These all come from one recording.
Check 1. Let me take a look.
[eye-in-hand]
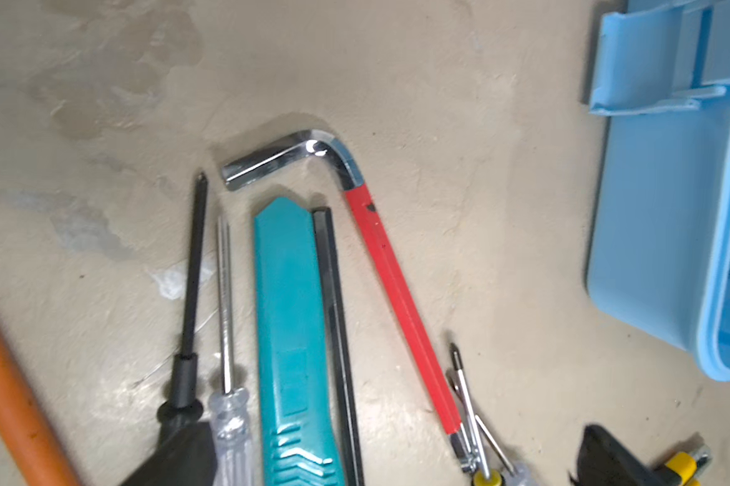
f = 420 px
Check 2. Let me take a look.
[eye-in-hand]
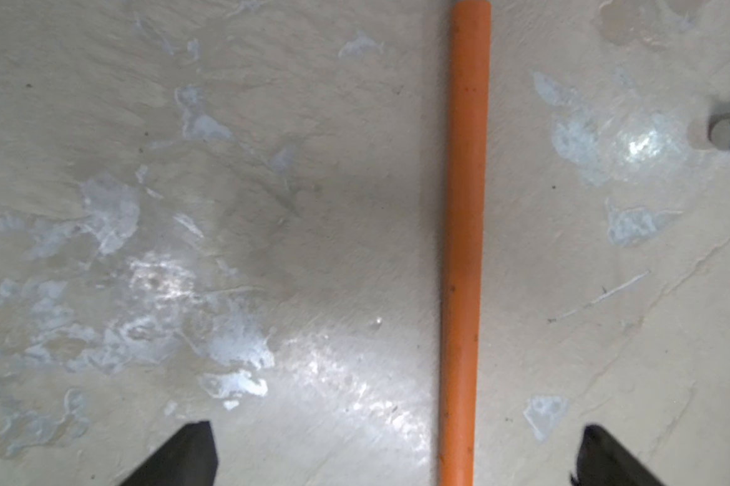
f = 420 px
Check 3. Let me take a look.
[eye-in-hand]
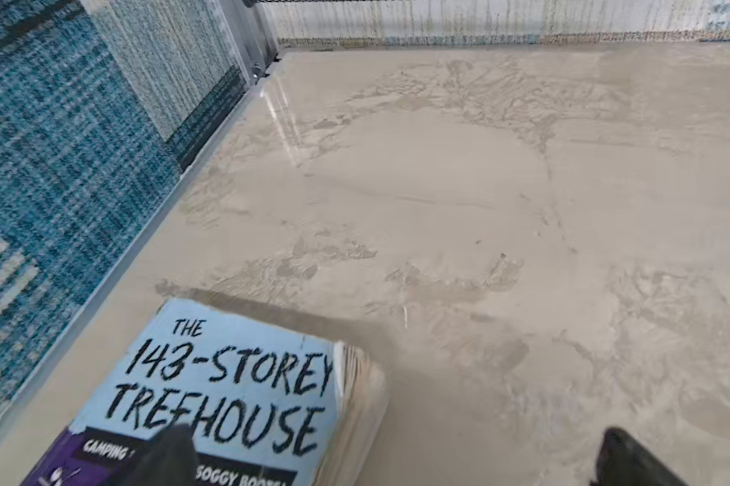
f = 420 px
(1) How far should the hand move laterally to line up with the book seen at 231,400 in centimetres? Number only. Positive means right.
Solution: -7
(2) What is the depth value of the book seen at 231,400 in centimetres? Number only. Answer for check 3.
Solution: 18
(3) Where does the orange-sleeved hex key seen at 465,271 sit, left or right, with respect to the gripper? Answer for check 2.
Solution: right
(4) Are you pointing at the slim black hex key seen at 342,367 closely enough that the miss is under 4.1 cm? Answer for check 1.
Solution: no
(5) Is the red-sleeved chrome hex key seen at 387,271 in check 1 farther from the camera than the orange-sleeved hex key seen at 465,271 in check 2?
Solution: yes
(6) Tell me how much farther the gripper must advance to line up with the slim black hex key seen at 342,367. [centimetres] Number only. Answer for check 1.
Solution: 8
